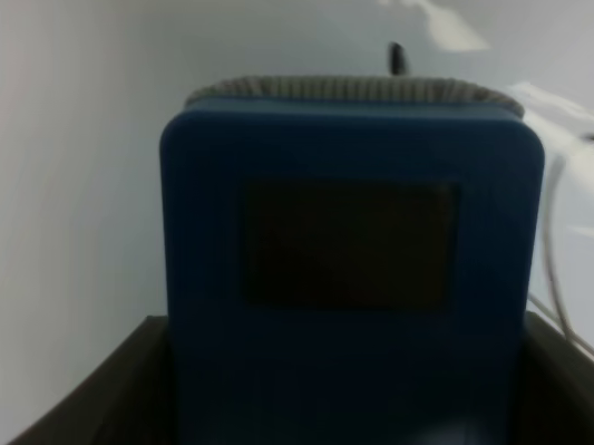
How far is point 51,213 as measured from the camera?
229 mm

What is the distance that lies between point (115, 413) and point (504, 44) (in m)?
0.164

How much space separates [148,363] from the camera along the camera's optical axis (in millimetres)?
108

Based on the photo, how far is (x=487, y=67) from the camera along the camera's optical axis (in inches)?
8.21

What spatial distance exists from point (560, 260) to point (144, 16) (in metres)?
0.153

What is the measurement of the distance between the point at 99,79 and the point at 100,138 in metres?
0.019

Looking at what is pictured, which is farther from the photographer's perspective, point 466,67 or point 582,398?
point 466,67

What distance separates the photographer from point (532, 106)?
20.9cm

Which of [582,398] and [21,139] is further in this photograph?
[21,139]

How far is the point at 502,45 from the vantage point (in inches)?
8.15

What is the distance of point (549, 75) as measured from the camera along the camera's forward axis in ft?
0.679

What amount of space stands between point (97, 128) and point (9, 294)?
0.065 metres

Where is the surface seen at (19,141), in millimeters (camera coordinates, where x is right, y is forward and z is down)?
(-91, 227, -27)

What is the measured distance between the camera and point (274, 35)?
0.698ft

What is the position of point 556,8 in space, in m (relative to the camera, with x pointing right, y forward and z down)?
(0.079, 0.204, -0.065)

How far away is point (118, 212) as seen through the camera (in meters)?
0.227
